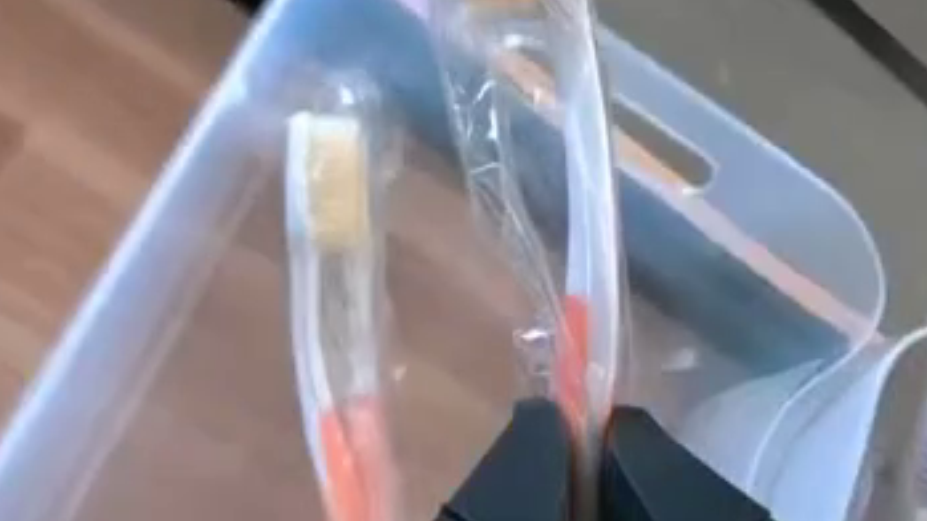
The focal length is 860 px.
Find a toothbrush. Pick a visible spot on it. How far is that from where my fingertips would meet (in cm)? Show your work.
Where the fingertips would meet: pixel (578, 443), depth ≈ 11.0 cm
Toothbrush: pixel (351, 439), depth ≈ 20.8 cm
Forward = object depth - fingertip depth = 20.8 - 11.0 = 9.8 cm
Right of the fingertips ≈ -4.6 cm
Down from the fingertips ≈ 1.7 cm
Total distance = sqrt(forward^2 + right^2 + down^2) = sqrt(9.8^2 + (-4.6)^2 + 1.7^2) = 11.0 cm
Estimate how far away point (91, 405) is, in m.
0.193
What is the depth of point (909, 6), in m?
1.614
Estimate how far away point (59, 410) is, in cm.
18.8
